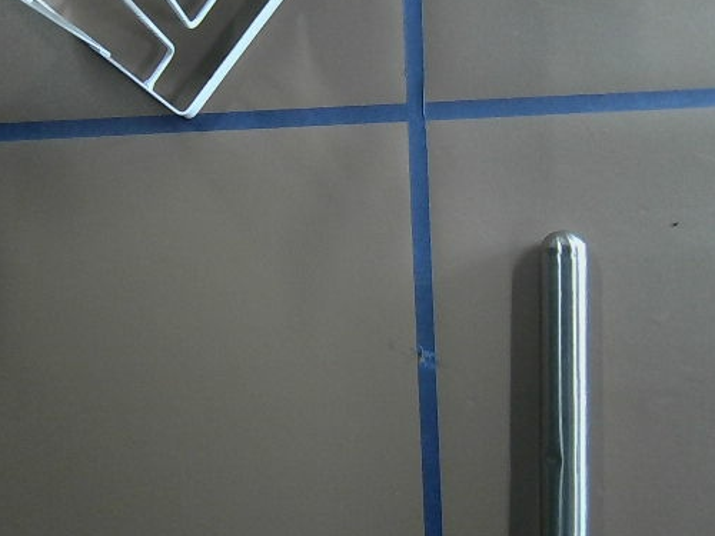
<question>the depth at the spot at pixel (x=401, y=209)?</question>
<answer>35.7 cm.</answer>
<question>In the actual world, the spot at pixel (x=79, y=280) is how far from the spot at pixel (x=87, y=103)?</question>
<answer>9.6 cm.</answer>
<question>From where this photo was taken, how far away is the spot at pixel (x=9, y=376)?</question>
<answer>36.1 cm.</answer>
